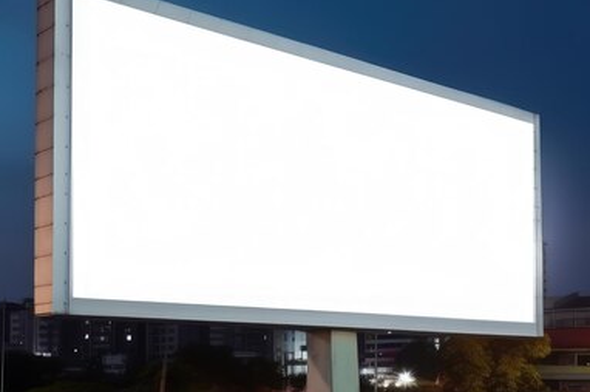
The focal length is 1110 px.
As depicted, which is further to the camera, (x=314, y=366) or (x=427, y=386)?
(x=427, y=386)

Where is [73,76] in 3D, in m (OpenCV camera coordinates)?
(-4.48, -2.42, 22.65)

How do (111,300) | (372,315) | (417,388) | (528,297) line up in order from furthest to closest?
(417,388), (528,297), (372,315), (111,300)

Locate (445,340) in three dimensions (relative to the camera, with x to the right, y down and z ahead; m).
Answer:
(9.54, 9.15, 69.54)

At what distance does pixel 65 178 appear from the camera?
2235 centimetres

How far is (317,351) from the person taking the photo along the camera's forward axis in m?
28.9

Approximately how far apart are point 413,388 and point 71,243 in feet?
177

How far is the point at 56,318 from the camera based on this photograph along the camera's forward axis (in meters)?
22.6

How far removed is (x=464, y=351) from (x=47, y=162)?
4300 cm

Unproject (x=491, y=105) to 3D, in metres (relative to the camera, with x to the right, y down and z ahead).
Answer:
(5.86, -2.69, 32.80)

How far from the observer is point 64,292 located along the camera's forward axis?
71.8 feet

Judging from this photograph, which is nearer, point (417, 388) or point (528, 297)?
point (528, 297)

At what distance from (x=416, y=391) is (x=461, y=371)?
803 centimetres

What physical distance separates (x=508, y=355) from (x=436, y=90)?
35.5m

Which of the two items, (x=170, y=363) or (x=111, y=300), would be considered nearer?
(x=111, y=300)

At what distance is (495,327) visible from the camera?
1281 inches

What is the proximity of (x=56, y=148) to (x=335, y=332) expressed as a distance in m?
9.71

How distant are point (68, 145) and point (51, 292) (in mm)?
2995

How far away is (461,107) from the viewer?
31.8 metres

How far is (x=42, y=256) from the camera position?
72.8 ft

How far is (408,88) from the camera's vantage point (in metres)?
30.1

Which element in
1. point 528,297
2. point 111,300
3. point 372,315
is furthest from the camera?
point 528,297

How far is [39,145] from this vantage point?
74.4 feet
